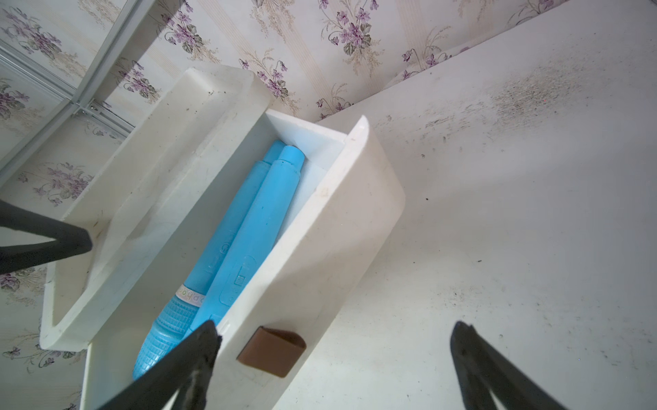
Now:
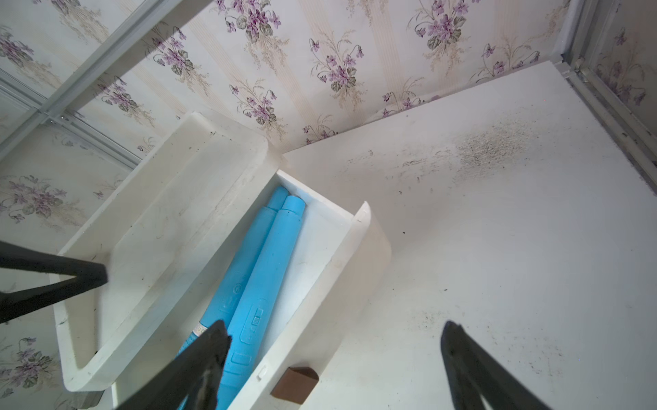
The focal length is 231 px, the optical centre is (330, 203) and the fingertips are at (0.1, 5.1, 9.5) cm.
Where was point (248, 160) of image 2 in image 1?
[233, 100]
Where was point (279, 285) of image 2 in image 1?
[272, 244]
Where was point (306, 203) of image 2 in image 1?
[306, 156]
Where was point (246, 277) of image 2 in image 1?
[234, 234]
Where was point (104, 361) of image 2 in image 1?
[74, 317]
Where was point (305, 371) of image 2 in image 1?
[287, 336]
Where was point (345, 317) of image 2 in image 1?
[340, 272]
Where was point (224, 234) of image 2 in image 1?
[205, 181]
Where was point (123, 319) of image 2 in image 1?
[97, 274]
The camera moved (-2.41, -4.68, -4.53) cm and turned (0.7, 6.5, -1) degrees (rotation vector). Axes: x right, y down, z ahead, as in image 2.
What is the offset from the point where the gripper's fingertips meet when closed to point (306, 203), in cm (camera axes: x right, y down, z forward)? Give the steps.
Match in image 1: (306, 156)
Lens distortion: small
Corrected for the turn = (306, 156) rotated by (-0.7, -6.5, 1) degrees = (280, 157)
Disparity in y = 157 - 203 = -46 px
Pixels from centre = 157 - 203 = -46 px
Depth = (focal length × move down - pixels from centre × move ahead) / disparity = (231 × (-4.68) - (-46) × (-4.53)) / (-46) = (-1081.08 - 208.38) / (-46) = -1289.46 / (-46) = 28.0 cm
Right of the camera = (x - centre x) × depth / focal length = (306 - 330) × 28.0 / 231 = -2.9 cm
Down from the camera = (y - centre y) × depth / focal length = (203 - 203) × 28.0 / 231 = 0.0 cm
From the fingertips = (right, down, depth) - fingertips = (-2.9, 0.0, 28.0) - (0.1, 5.1, 9.5) = (-3.0, -5.1, 18.5) cm
Is that point where the fingertips would close? no
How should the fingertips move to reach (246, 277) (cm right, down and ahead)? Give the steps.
Match in image 1: (234, 234)
Lens distortion: small
Corrected for the turn = (234, 234) rotated by (-0.7, -6.5, 1) degrees = (201, 237)
Disparity in x = 201 - 246 = -45 px
Pixels from centre = 201 - 330 = -129 px
Depth = (focal length × move right - pixels from centre × move ahead) / disparity = (231 × (-2.41) - (-129) × (-4.53)) / (-45) = (-556.71 - 584.37) / (-45) = -1141.08 / (-45) = 25.4 cm
Right of the camera ≈ -9.2 cm
Down from the camera ≈ 7.6 cm
From the fingertips = (right, down, depth) - fingertips = (-9.2, 7.6, 25.4) - (0.1, 5.1, 9.5) = (-9.3, 2.5, 15.9) cm
Is that point where the fingertips would close? no
